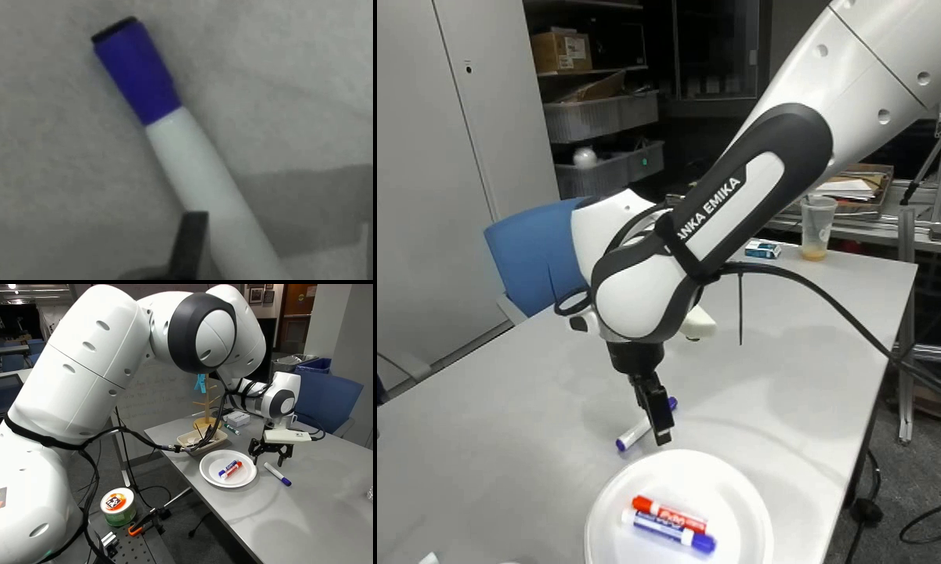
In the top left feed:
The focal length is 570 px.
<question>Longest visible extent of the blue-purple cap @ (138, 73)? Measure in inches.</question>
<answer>About 1.3 in</answer>
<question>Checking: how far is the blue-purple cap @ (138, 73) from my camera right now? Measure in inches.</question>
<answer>About 7.0 in</answer>
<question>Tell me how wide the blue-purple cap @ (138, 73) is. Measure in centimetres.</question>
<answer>About 1.6 cm</answer>
